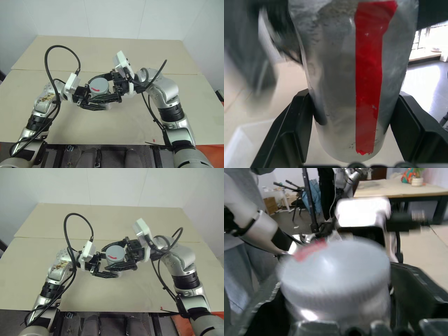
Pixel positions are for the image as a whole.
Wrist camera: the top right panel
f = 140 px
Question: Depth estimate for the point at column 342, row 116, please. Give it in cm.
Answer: 7

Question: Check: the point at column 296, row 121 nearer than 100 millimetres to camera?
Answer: Yep.

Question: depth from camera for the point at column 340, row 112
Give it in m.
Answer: 0.07

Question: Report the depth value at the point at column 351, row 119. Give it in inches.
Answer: 3

